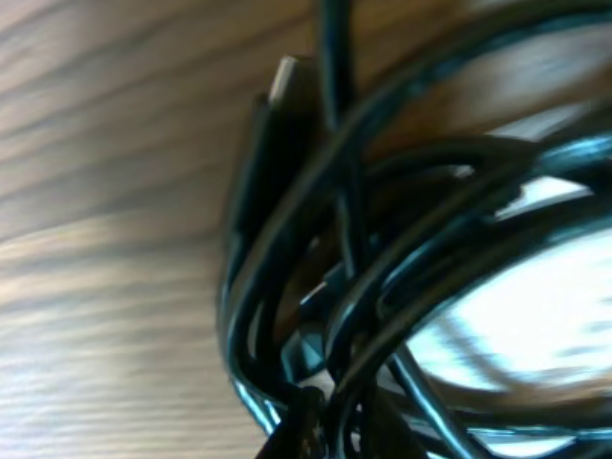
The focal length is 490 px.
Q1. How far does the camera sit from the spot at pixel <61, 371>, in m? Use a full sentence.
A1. The estimated depth of the spot at pixel <61, 371> from the camera is 0.124 metres.

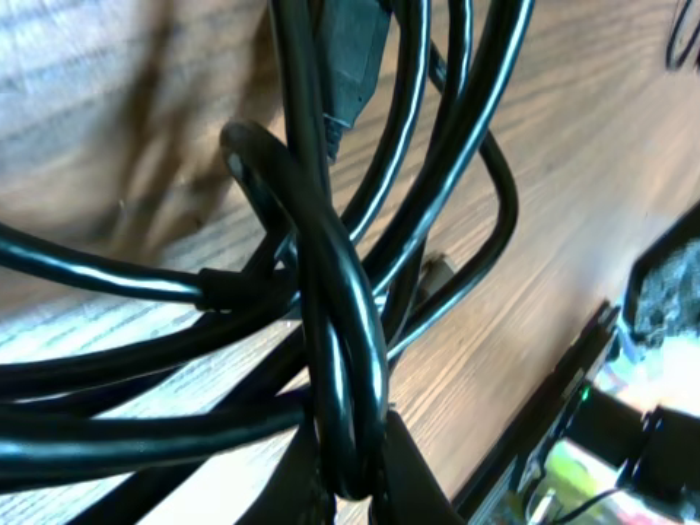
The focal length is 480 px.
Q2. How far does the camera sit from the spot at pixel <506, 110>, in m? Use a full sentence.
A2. The estimated depth of the spot at pixel <506, 110> from the camera is 0.179 metres.

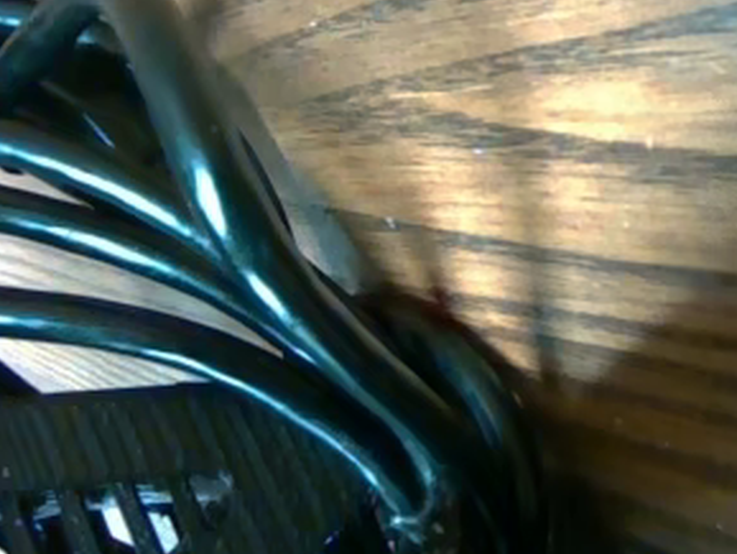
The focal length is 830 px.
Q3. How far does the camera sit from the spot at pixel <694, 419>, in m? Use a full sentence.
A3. The estimated depth of the spot at pixel <694, 419> from the camera is 0.075 metres.

